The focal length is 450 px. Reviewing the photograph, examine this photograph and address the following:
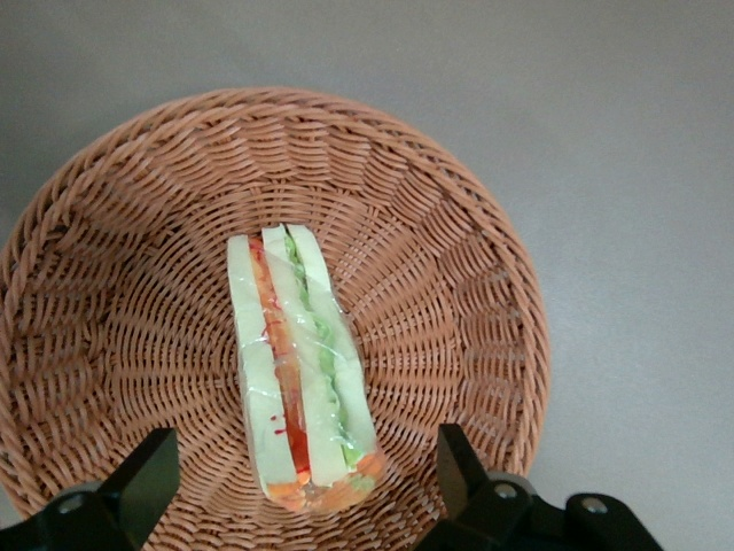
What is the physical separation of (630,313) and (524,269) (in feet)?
0.373

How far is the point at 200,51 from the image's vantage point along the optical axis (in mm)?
261

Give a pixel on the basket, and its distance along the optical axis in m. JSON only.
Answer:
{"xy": [458, 265], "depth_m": 0.258}

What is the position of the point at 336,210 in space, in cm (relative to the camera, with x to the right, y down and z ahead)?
(-2.0, -4.2, 26.4)

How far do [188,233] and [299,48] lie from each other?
12.8 cm

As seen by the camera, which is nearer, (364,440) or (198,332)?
(364,440)

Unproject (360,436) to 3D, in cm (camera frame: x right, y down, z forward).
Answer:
(-0.4, 6.0, 17.2)

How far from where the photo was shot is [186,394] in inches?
10.50

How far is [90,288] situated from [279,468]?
164mm

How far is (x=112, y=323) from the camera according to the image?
26.2 cm

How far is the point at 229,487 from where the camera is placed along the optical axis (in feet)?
0.898

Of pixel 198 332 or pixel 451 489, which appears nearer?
pixel 451 489

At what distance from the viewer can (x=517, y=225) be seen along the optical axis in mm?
283

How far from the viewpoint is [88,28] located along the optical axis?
0.838 feet

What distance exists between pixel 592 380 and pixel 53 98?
37.8 centimetres

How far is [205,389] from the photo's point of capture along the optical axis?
10.54 inches

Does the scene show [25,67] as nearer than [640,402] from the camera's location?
Yes

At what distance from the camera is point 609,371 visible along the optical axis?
0.297 meters
